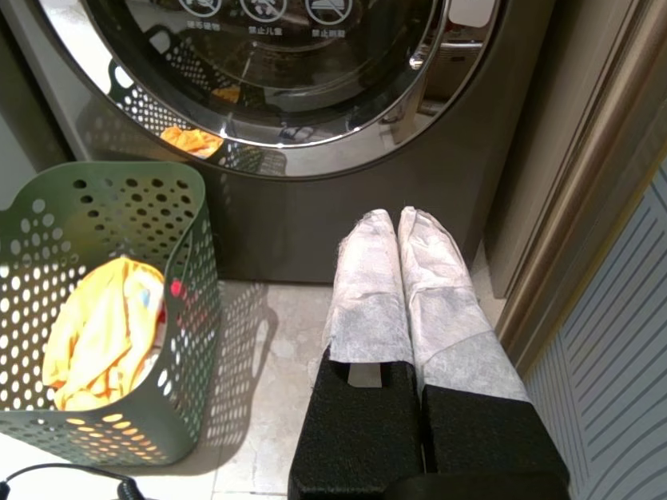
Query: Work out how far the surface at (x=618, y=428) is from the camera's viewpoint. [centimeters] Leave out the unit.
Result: 33.2
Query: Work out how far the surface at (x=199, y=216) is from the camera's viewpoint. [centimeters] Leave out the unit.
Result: 68.6
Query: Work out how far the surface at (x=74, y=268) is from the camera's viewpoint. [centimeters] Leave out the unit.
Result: 82.7
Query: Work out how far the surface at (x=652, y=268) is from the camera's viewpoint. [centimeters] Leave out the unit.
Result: 29.0
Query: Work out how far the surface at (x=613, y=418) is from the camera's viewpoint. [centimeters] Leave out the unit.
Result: 33.6
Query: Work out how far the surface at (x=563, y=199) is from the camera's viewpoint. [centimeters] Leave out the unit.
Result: 25.6
